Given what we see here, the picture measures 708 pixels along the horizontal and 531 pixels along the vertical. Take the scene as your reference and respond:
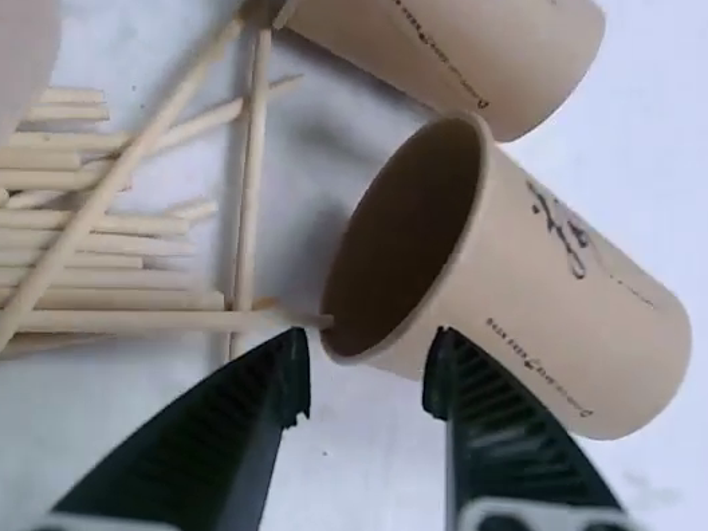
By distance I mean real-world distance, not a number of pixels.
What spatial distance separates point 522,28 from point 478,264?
0.256 ft

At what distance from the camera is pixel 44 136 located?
0.17m

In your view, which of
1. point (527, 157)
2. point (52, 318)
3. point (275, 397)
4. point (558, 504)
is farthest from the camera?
point (527, 157)

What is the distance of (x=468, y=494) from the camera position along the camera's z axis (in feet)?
0.28

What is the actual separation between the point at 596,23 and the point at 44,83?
160 mm

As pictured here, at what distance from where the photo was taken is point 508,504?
81mm

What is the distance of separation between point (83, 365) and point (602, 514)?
0.450ft

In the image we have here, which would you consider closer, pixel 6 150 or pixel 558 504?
pixel 558 504

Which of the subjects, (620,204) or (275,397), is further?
(620,204)

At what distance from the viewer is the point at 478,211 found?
0.13m

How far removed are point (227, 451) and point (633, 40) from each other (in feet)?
0.85

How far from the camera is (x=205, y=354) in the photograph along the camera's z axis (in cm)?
17.8

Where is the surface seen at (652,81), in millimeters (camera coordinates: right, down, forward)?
(130, -81, 265)

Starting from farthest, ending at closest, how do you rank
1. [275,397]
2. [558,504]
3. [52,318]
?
[52,318] > [275,397] > [558,504]

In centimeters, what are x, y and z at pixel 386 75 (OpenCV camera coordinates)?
(1.0, -5.9, 18.8)

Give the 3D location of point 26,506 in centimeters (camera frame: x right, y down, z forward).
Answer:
(-8.3, 6.1, 15.5)

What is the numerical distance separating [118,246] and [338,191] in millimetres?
72

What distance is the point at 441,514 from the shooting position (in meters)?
0.19

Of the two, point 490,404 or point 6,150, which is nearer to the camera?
point 490,404

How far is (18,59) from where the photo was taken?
0.16m

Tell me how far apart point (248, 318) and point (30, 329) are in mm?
56

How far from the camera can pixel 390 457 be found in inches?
7.49

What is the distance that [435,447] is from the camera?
0.642 ft
